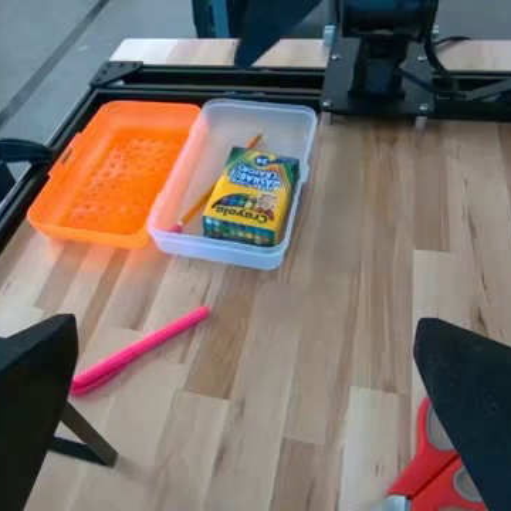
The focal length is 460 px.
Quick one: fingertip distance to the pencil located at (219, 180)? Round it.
37 cm
